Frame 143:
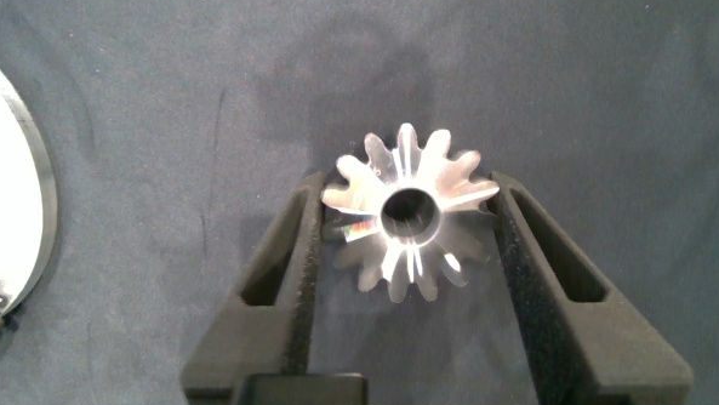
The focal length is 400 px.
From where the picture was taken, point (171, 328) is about 16 cm away.
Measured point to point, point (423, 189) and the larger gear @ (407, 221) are 2 cm apart.
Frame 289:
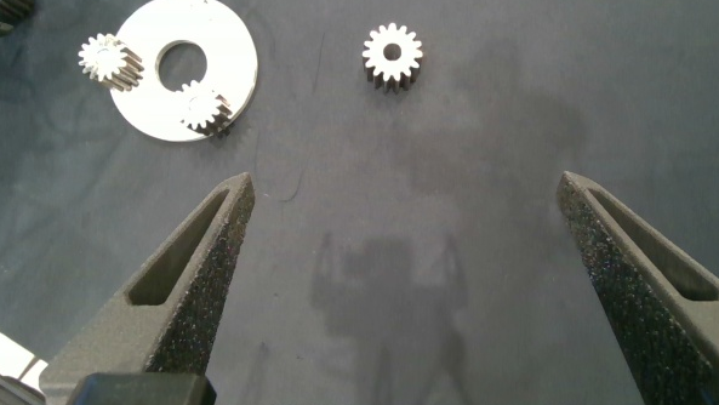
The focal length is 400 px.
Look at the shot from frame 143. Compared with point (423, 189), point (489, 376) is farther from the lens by 7 cm.
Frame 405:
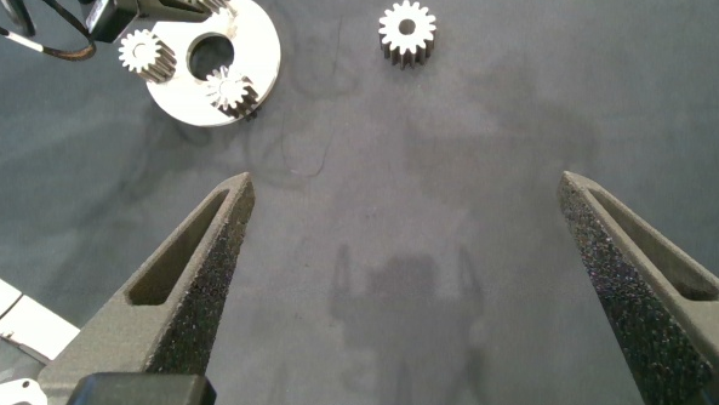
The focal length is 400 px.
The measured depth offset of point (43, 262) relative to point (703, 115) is 6 cm.
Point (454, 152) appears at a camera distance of 36 cm.
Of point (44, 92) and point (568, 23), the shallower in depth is point (568, 23).
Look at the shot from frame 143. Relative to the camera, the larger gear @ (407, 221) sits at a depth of 12 cm.
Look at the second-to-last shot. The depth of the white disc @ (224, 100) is 34 cm.
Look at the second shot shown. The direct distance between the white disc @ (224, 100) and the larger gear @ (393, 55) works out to 15 cm.
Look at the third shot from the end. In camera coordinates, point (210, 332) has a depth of 7 cm.
